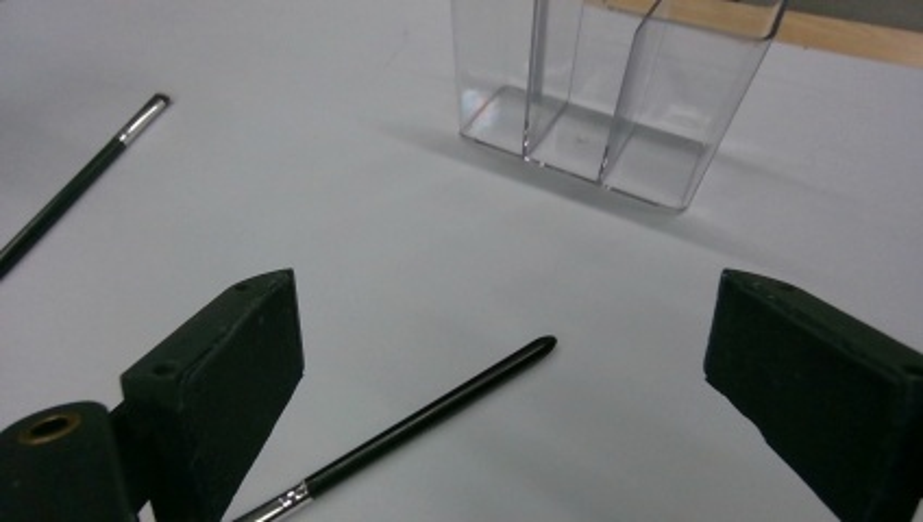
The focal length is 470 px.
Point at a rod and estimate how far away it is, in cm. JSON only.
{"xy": [66, 199], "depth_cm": 24.6}
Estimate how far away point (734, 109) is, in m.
0.18
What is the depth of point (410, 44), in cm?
32.9
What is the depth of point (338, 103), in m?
0.29
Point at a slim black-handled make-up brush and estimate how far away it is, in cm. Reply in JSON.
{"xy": [462, 396], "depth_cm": 17.2}
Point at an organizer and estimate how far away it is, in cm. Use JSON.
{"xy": [604, 81], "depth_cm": 19.4}
